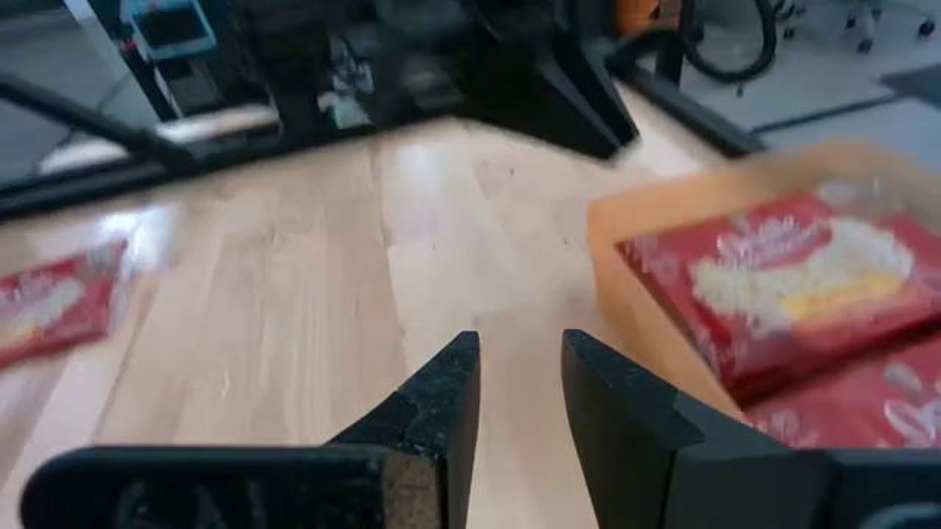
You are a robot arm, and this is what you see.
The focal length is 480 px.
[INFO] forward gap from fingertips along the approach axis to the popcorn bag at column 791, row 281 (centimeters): 12.7
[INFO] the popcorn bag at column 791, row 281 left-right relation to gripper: right
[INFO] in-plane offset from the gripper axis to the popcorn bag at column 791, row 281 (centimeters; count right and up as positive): (15.2, -3.6)
